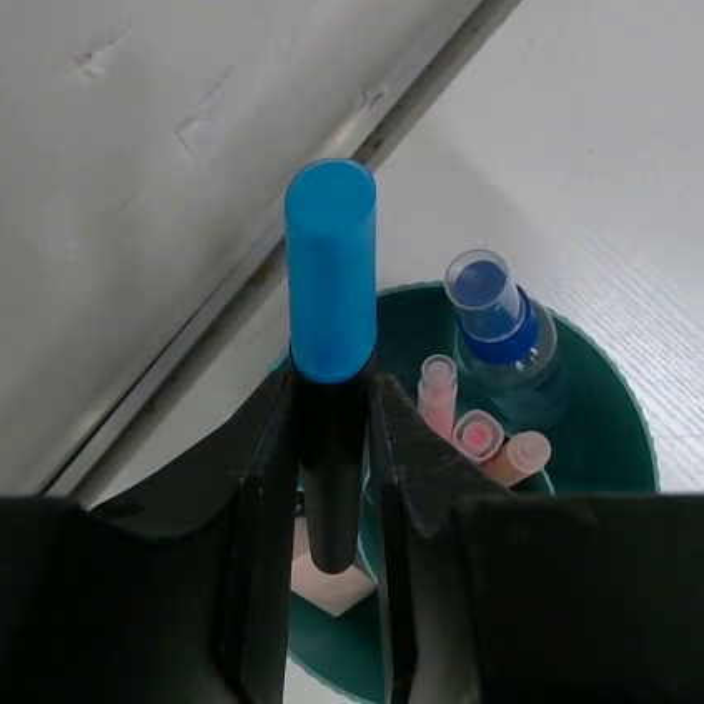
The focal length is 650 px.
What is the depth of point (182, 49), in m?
0.172
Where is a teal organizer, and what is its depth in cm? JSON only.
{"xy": [603, 453], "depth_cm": 25.0}
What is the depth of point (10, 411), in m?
0.247
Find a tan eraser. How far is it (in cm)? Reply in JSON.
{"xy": [330, 591], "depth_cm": 23.0}
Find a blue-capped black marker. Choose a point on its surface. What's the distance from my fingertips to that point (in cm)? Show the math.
Where the fingertips would meet: at (336, 385), depth ≈ 14.9 cm
Blue-capped black marker: at (330, 203), depth ≈ 10.3 cm
Ahead = object depth − fingertip depth = 10.3 − 14.9 = -4.6 cm
Right of the fingertips ≈ 0.1 cm
Down from the fingertips ≈ -3.4 cm
Total distance = √(ahead² + right² + down²) = √((-4.6)² + 0.1² + (-3.4)²) = 5.7 cm
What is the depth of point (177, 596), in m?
0.051
